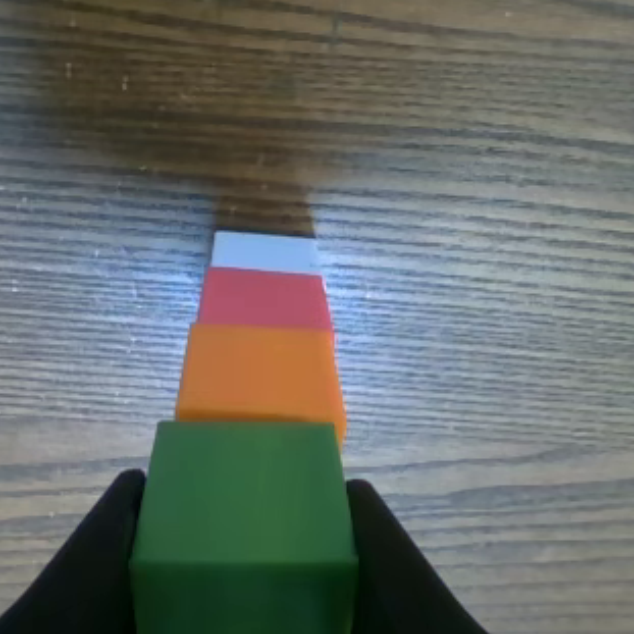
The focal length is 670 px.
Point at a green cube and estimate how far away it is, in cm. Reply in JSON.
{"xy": [241, 553], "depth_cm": 7.6}
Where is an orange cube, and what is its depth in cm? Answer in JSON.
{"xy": [259, 378], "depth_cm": 10.7}
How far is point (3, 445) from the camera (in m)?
0.199
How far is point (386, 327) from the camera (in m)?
0.180
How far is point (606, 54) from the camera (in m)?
0.148
